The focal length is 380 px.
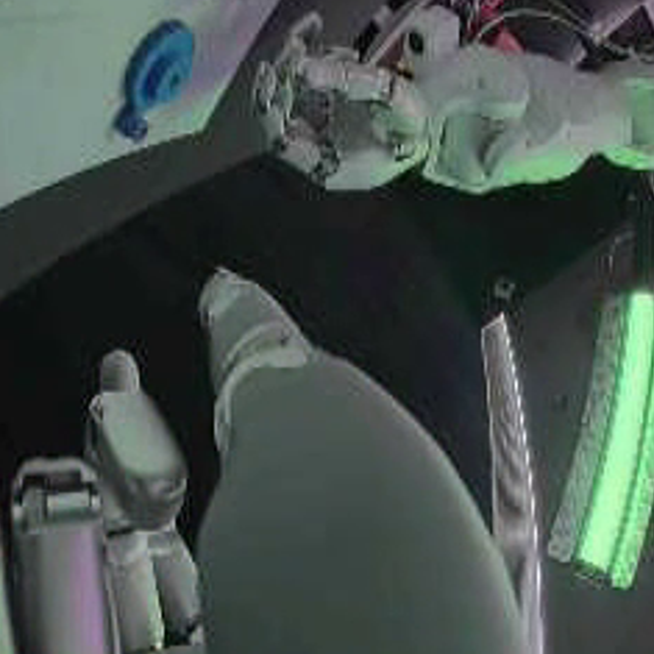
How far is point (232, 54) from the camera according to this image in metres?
0.338

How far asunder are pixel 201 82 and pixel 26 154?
191 millimetres

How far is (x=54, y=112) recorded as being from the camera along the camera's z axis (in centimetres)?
17.8

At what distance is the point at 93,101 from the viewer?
0.206m

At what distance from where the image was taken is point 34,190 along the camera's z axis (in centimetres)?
20.9

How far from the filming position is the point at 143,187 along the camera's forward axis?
15.22 inches

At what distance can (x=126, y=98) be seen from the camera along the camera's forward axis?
0.757 ft

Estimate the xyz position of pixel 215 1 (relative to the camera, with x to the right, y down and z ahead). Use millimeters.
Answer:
(-71, -205, 249)

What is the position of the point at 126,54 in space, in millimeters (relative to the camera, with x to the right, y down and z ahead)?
(-119, -151, 205)

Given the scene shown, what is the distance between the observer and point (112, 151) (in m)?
0.269

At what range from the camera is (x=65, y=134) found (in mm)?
201

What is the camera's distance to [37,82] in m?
0.151

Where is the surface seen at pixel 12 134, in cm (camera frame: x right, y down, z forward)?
(-16.7, -9.9, 15.6)
